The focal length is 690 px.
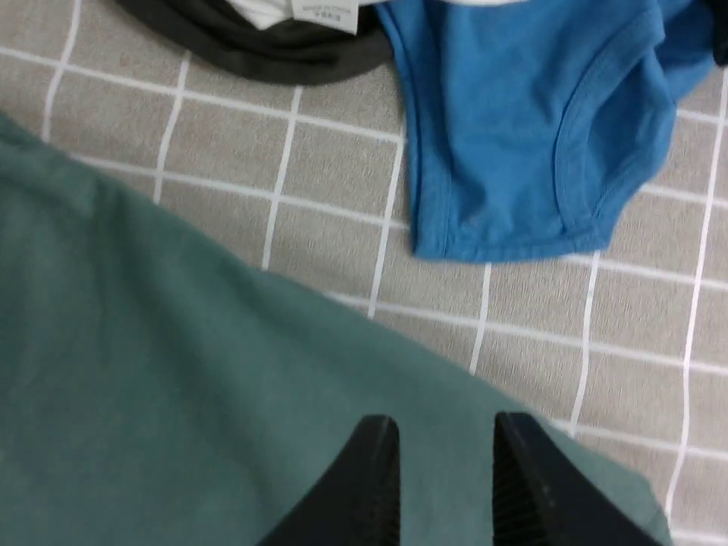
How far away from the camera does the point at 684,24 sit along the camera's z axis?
0.304 m

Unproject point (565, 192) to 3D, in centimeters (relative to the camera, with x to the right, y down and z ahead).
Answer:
(8.8, -3.6, 29.8)

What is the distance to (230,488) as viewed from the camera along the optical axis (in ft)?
0.912

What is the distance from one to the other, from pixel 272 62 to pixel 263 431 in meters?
0.152

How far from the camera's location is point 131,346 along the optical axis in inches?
10.83

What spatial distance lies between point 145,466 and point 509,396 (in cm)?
16.0

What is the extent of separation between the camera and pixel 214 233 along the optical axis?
30.4cm

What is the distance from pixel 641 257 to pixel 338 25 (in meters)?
0.178

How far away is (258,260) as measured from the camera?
0.307 meters

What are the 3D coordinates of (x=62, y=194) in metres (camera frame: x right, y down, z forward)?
(-0.115, -0.030, 0.274)

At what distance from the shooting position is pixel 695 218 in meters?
0.330

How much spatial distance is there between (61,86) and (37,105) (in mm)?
12

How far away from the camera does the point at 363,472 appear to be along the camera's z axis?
9.4 cm

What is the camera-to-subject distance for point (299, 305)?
283 millimetres

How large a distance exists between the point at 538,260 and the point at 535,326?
0.104 ft

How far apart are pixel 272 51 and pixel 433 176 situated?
3.31 inches

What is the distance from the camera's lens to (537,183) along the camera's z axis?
0.300m

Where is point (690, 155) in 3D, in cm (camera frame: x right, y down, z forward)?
(16.1, -5.8, 33.1)
